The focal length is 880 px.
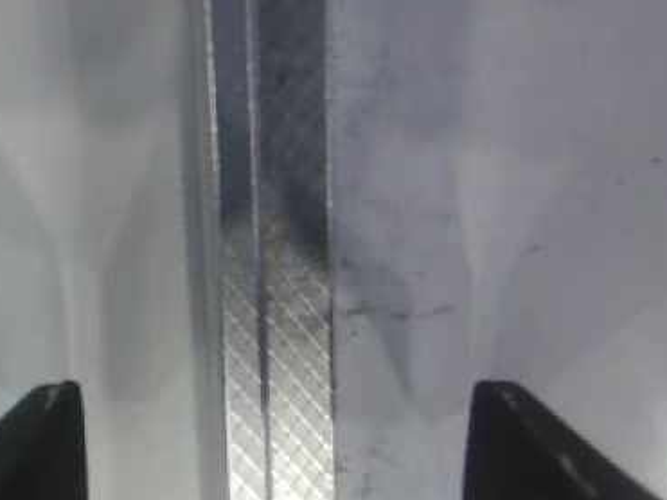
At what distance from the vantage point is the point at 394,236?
0.416ft

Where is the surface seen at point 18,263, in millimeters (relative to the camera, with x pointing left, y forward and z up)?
(44, 121, -2)

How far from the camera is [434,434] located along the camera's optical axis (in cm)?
13.9

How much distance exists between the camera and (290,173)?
12.0 centimetres

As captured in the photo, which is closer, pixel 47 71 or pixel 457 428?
pixel 47 71

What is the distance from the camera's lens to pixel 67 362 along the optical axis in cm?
12.7

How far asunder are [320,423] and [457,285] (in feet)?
0.09

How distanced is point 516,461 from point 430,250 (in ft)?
0.12

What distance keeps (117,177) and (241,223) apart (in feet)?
0.06

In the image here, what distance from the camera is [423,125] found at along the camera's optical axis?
0.404 ft

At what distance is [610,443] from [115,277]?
0.274ft

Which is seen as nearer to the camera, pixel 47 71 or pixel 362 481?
pixel 47 71

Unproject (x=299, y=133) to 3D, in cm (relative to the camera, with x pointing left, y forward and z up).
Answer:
(0.5, 11.8, 1.6)

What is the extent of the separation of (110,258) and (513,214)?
0.06 m

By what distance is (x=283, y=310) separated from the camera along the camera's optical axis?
125mm

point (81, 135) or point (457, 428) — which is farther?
point (457, 428)

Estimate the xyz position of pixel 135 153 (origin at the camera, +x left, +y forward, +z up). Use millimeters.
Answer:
(27, 121, 13)

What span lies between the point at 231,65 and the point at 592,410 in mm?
80

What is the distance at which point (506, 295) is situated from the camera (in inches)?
5.32

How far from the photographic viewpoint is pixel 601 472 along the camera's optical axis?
9.5 centimetres

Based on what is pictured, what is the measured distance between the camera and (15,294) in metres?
0.12
